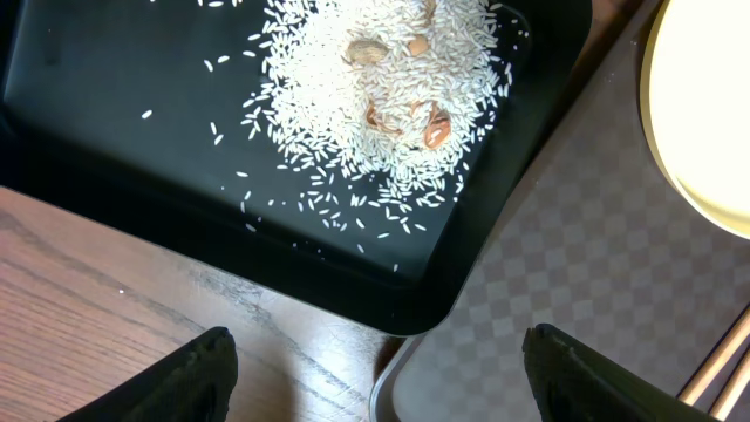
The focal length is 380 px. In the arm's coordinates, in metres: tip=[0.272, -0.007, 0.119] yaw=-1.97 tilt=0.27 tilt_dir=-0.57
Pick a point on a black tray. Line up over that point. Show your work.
Black tray: at (102, 58)
Going straight down, the gripper lands at: (366, 230)
Error right in the image ≈ -0.138 m
Error up in the image ≈ 0.093 m
Image right, in the arm's axes = (cos(yaw), sin(yaw)) = (cos(-1.97), sin(-1.97)) = (-0.389, -0.921)
Image up, in the arm's axes = (-sin(yaw), cos(yaw)) = (0.921, -0.389)
Move = error right × image right + error up × image up = -0.138 × (-0.389, -0.921) + 0.093 × (0.921, -0.389) = (0.139, 0.091) m
Goal = tip + move = (0.272, -0.007) + (0.139, 0.091) = (0.411, 0.084) m
Distance to move = √(0.139² + 0.091²) = 0.166 m
Already lined up (within 0.02 m)? 0.166 ≥ 0.02, so no
